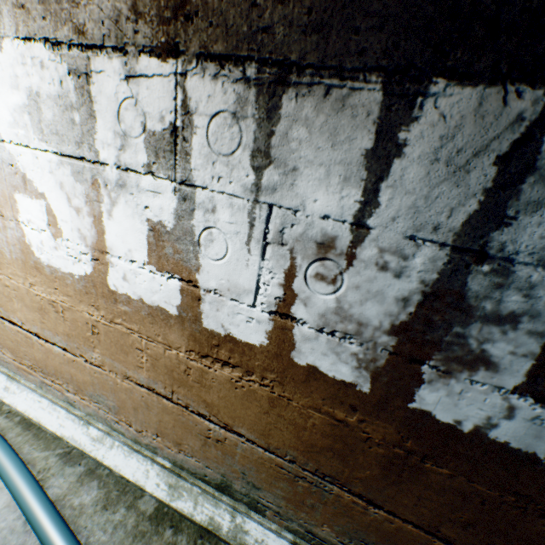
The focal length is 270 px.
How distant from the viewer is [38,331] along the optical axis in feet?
4.85

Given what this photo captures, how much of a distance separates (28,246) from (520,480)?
202cm

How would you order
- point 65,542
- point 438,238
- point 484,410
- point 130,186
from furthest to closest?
point 65,542 → point 130,186 → point 484,410 → point 438,238

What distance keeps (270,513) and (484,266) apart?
4.53ft

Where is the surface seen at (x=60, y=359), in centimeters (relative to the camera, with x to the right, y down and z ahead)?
(-116, 48, 149)

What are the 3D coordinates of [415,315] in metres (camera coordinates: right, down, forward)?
(0.38, 0.12, 0.73)

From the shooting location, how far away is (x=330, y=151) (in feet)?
2.21

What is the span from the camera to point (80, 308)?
4.17 feet

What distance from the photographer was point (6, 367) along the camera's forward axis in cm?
178

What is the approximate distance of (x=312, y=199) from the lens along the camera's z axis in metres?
0.73

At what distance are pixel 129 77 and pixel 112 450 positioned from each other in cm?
178

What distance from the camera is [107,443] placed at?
1528 millimetres

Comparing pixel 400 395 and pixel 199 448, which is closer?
pixel 400 395

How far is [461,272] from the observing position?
66 centimetres

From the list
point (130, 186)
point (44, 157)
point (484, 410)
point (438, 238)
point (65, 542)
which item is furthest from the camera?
point (65, 542)

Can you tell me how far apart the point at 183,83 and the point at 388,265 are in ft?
2.44

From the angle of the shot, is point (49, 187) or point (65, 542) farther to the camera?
point (65, 542)

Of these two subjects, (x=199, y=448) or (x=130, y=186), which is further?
(x=199, y=448)

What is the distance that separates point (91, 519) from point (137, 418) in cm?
48

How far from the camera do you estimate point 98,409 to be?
1.52m

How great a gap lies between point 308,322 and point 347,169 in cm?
46

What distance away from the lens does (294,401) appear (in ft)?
3.22

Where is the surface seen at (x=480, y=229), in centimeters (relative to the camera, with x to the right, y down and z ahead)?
(47, -10, 62)
